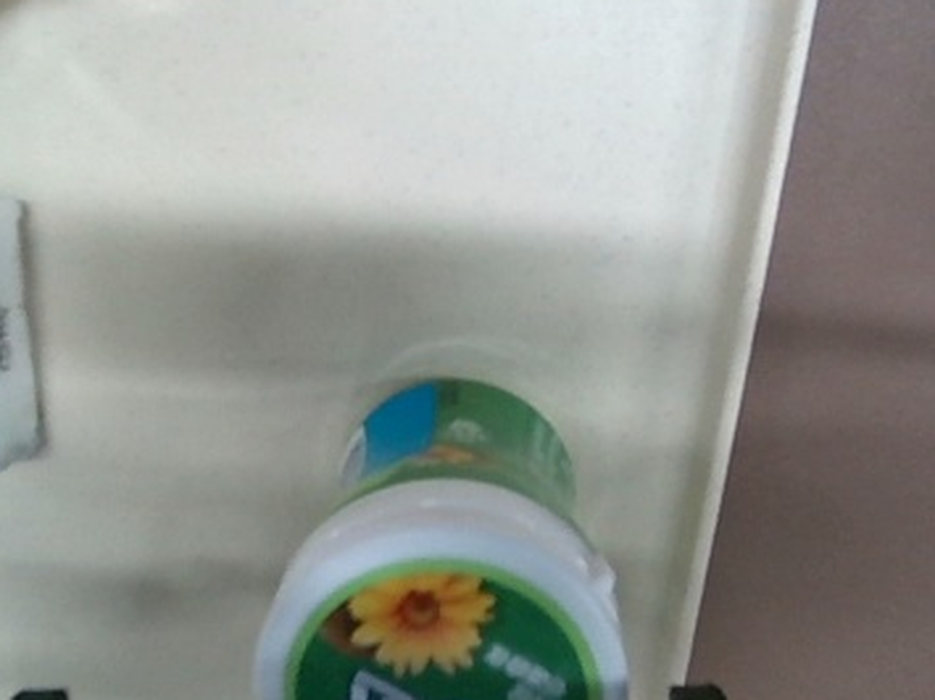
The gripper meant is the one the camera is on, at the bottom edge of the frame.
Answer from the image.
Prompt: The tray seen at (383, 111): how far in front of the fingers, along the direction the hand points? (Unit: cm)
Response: around 6.3 cm

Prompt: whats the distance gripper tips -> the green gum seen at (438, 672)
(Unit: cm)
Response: around 1.7 cm

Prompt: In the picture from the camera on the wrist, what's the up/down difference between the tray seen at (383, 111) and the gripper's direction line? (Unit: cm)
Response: up 9.4 cm

